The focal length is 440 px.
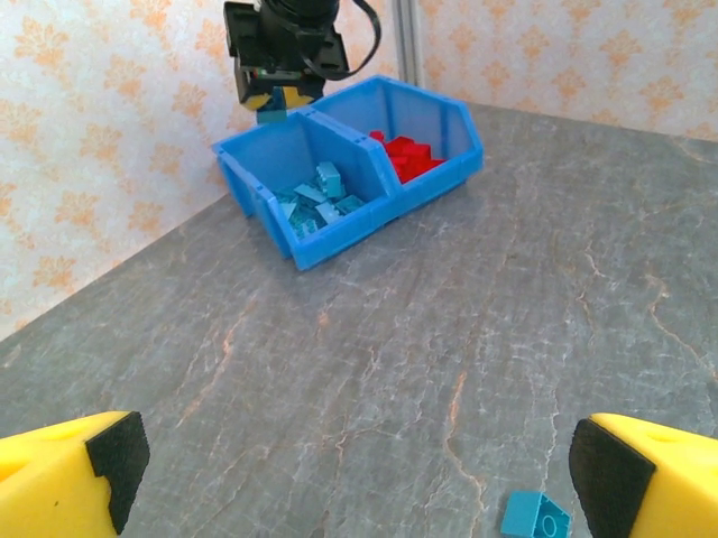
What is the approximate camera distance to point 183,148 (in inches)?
26.65

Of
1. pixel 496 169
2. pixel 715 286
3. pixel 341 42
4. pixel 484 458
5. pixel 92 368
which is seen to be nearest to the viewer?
pixel 484 458

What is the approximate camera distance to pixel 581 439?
9.0 cm

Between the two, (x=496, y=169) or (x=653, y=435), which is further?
(x=496, y=169)

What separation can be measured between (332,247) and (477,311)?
0.191m

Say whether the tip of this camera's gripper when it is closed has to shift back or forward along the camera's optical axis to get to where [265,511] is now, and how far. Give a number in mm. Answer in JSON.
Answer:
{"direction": "forward", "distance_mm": 268}

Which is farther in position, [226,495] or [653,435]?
[226,495]

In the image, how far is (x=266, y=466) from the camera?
389mm

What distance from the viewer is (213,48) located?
2.159 feet

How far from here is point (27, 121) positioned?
528 millimetres

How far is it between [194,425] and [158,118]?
1.455 ft

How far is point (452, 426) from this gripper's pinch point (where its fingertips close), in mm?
323

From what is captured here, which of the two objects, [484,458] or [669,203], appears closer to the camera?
[484,458]

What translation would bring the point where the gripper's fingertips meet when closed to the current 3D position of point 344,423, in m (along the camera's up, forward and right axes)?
(-0.107, 0.314, -0.009)

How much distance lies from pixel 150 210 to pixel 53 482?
0.674 metres

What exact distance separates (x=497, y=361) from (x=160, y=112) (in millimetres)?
565

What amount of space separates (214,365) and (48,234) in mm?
315

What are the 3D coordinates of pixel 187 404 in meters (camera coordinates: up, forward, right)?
(-0.138, 0.452, -0.170)

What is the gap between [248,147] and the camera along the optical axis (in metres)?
0.657

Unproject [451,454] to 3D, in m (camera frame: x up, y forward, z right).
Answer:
(-0.155, 0.369, 0.082)

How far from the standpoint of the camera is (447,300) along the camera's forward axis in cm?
49.3

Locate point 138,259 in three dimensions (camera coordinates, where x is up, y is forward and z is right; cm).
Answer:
(1.6, 65.7, -32.1)

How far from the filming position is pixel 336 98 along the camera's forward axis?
694mm

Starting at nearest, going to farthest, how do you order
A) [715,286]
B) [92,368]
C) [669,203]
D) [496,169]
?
1. [715,286]
2. [92,368]
3. [669,203]
4. [496,169]

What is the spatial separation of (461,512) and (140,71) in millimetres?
646

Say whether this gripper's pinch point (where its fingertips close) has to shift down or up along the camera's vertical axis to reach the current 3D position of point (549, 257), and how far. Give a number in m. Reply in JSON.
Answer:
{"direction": "up", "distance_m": 0.050}

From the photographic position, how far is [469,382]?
415 millimetres
